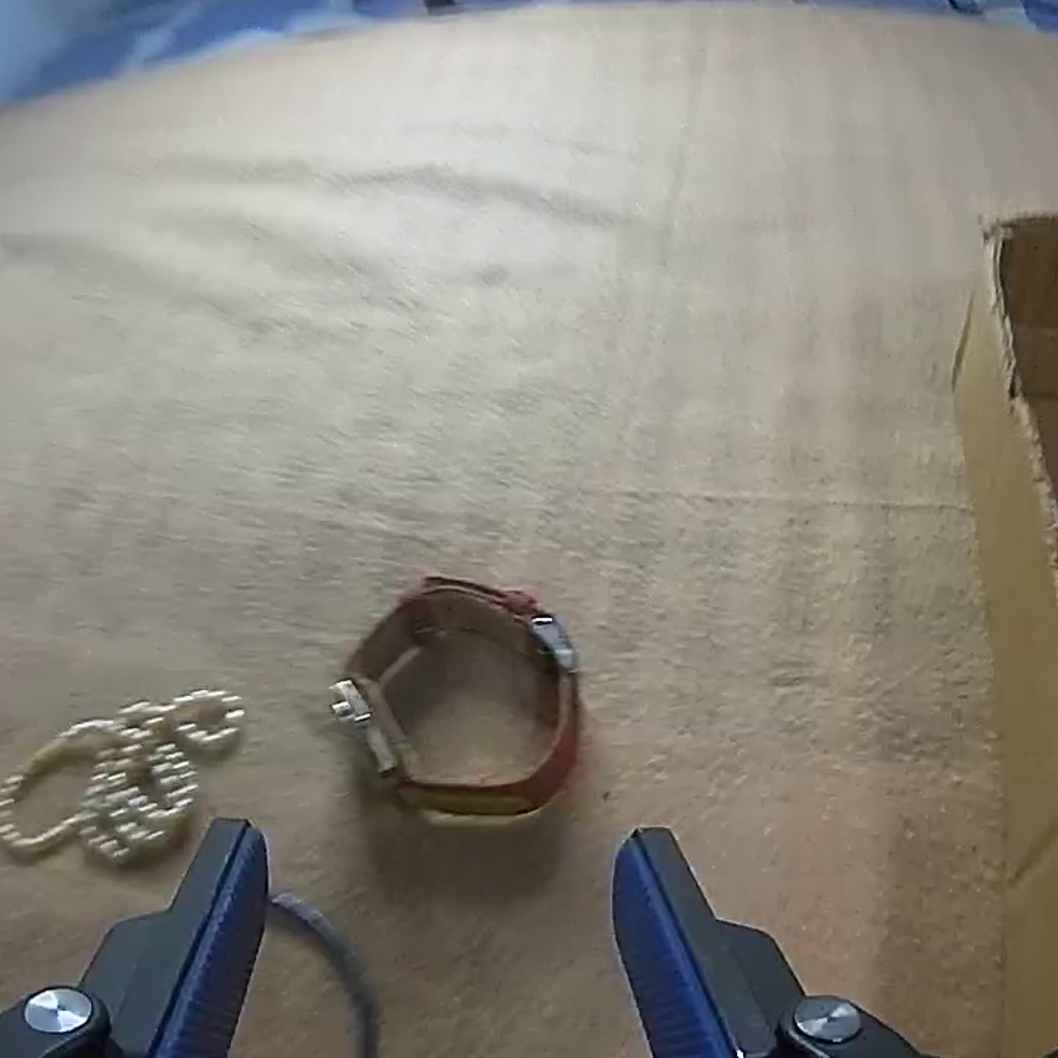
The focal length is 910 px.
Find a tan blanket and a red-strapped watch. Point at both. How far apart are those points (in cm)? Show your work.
Tan blanket: pixel (140, 380), depth: about 32.5 cm
Red-strapped watch: pixel (442, 606), depth: about 22.8 cm
Gap across the image: about 14.1 cm
Depth gap = 32.5 - 22.8 = 9.7 cm
Distance = sqrt(gap across the image^2 + depth gap^2) = sqrt(14.1^2 + 9.7^2) = 17.1 cm
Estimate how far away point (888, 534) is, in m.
0.219
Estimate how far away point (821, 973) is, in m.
0.171
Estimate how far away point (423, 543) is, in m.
0.253
